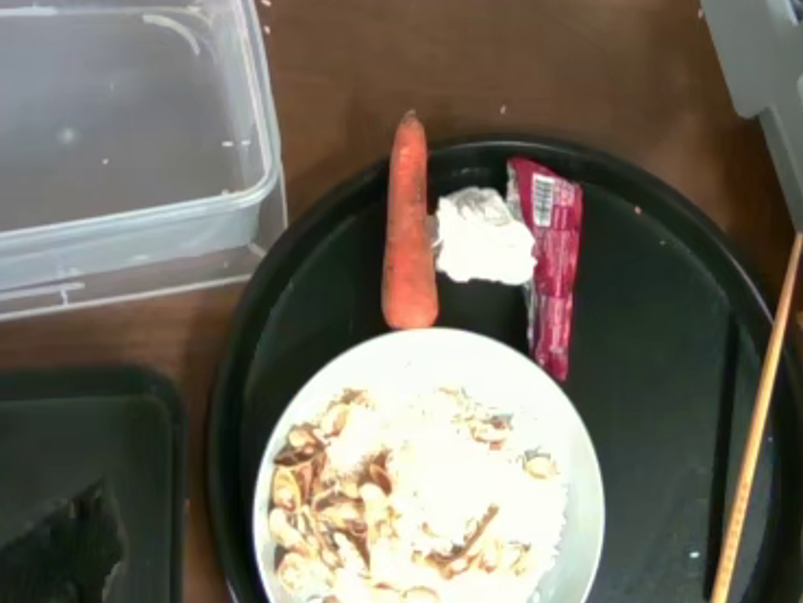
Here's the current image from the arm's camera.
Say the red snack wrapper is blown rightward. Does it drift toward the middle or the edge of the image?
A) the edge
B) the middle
A) the edge
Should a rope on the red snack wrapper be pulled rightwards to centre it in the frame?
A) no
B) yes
A) no
